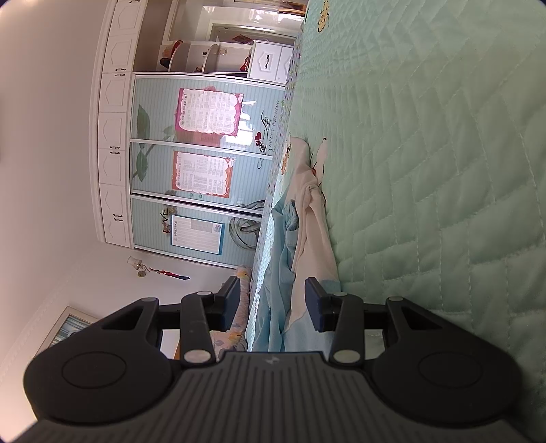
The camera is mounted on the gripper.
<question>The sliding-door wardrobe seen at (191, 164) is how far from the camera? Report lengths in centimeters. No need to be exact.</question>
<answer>About 246 centimeters from the camera.</answer>
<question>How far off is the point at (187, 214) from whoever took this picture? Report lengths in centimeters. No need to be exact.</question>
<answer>The depth is 271 centimeters.</answer>
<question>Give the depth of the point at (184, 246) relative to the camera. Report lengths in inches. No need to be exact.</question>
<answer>Approximately 114 inches.</answer>
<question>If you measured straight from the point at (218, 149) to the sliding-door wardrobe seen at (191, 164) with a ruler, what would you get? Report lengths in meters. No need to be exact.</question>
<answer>Roughly 0.32 meters in a straight line.</answer>
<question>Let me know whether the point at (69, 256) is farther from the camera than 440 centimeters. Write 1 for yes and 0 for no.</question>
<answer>0</answer>
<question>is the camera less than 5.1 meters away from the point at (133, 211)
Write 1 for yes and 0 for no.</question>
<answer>1</answer>
